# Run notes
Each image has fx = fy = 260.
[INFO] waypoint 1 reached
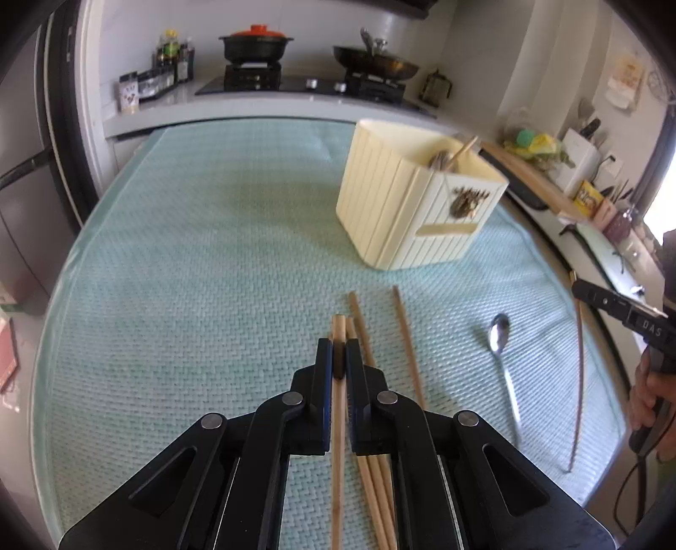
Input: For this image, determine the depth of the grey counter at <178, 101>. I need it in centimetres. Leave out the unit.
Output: 45.8
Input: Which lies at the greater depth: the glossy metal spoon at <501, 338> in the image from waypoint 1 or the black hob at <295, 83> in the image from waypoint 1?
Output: black hob
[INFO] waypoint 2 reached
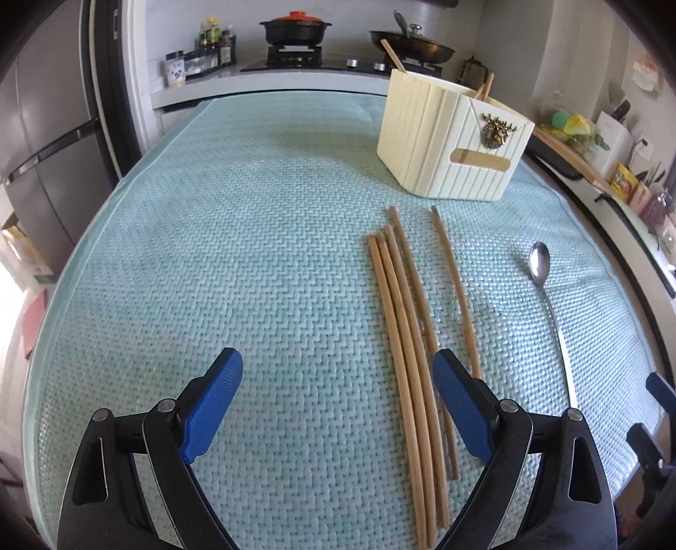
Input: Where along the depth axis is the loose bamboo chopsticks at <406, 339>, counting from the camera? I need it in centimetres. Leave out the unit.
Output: 16.0
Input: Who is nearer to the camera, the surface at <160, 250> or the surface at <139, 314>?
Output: surface at <139, 314>
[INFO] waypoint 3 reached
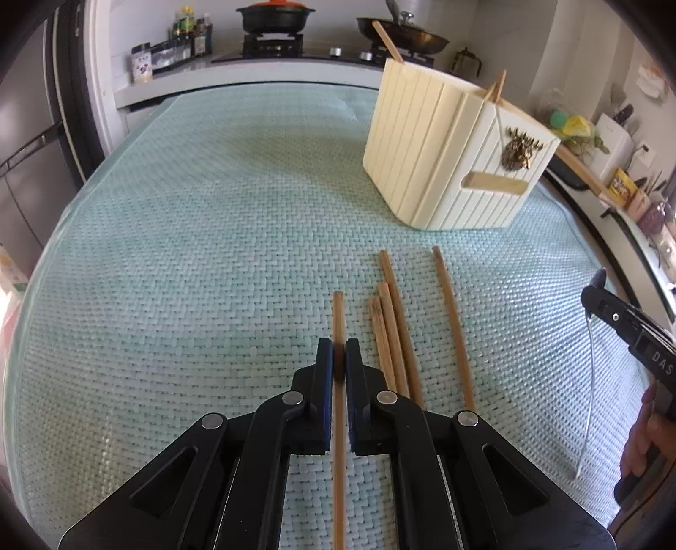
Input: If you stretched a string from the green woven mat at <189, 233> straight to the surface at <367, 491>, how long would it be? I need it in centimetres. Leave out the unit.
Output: 21.2
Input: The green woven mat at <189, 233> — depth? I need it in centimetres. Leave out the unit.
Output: 18.2
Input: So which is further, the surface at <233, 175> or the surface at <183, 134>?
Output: surface at <183, 134>
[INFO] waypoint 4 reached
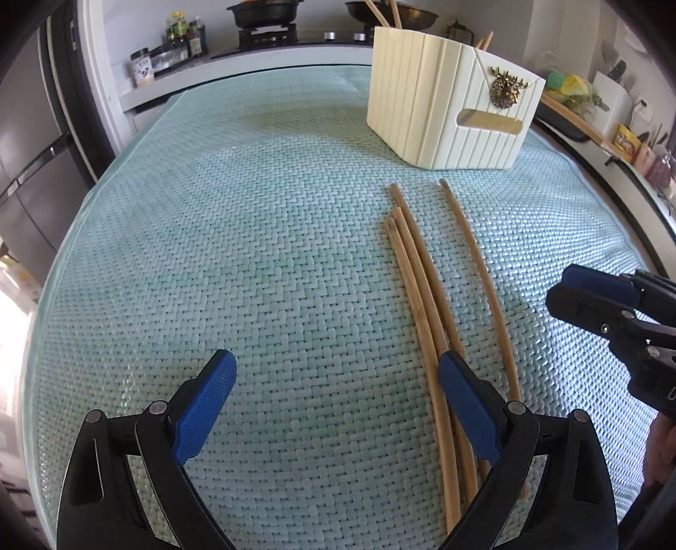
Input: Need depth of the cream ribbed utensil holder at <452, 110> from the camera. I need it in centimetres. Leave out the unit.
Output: 16.4
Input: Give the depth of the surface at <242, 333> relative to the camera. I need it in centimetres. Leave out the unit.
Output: 12.9
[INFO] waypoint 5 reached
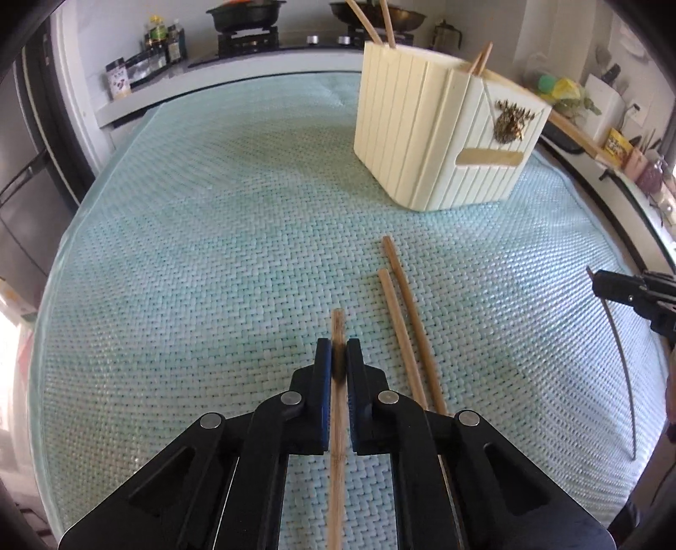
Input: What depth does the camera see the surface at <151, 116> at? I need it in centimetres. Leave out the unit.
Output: 35.8
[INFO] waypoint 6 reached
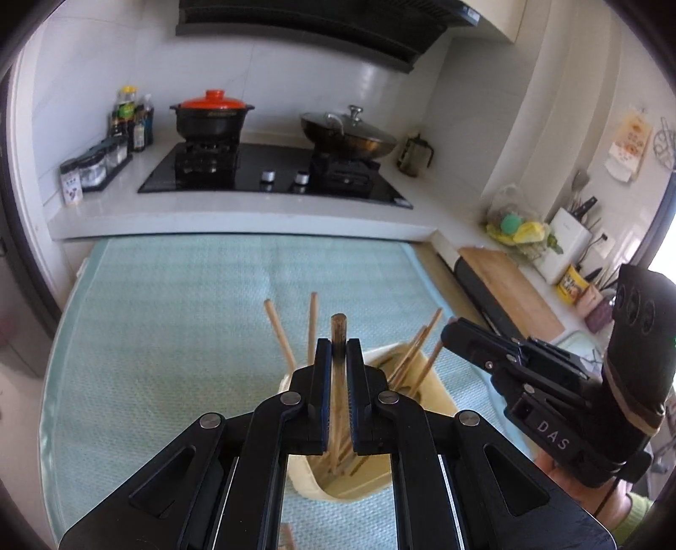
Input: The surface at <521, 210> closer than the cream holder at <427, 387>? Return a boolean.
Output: False
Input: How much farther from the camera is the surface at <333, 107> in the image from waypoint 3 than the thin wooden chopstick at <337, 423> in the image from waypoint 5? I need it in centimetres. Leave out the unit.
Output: 27.7
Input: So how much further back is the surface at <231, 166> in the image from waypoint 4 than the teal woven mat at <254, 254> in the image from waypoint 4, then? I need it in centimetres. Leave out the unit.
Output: 5.9
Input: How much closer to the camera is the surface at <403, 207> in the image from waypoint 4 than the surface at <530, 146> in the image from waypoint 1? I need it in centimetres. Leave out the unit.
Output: 45.8
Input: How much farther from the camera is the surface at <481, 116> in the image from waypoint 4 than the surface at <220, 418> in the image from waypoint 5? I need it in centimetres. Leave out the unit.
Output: 10.5
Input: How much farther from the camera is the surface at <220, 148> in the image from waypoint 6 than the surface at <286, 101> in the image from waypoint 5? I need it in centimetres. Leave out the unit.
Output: 26.8
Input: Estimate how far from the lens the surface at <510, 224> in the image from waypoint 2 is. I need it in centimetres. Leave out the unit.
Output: 26.3
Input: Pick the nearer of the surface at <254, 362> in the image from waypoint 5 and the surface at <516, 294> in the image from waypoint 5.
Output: surface at <254, 362> in the image from waypoint 5
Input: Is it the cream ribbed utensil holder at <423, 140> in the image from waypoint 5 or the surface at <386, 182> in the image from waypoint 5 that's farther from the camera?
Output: surface at <386, 182> in the image from waypoint 5
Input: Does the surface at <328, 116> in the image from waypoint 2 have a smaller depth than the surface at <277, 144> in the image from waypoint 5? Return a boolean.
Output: False
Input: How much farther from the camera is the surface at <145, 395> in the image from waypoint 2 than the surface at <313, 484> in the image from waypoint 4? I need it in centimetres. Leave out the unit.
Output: 3.1
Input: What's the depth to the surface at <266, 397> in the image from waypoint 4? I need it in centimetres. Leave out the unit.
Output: 11.1
